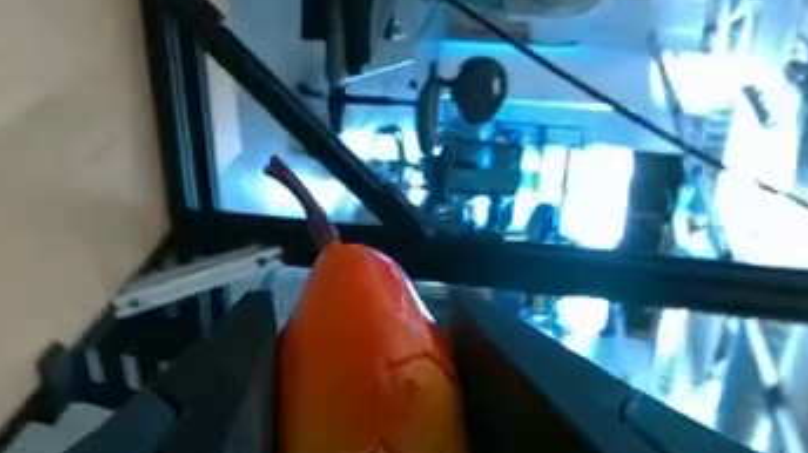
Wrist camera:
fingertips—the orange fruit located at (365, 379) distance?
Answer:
0.8 in.
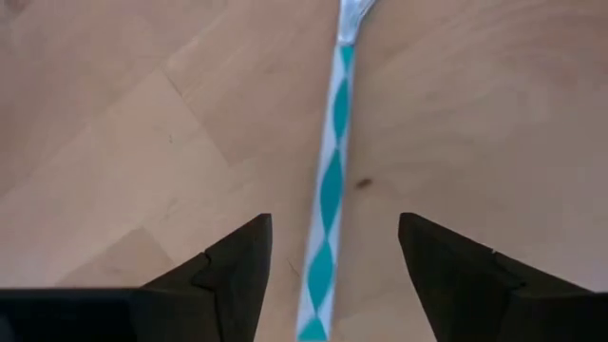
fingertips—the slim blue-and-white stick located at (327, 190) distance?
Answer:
1.1 in.
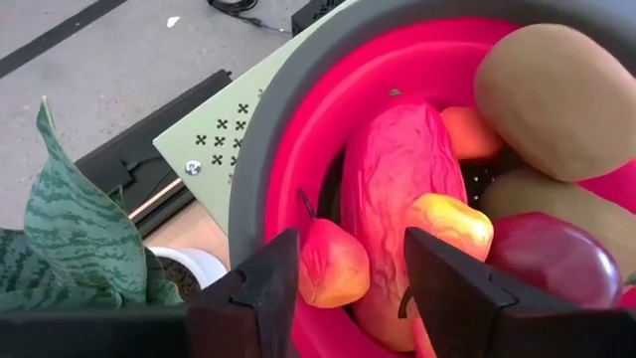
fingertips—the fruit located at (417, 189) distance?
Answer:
1.7 in.
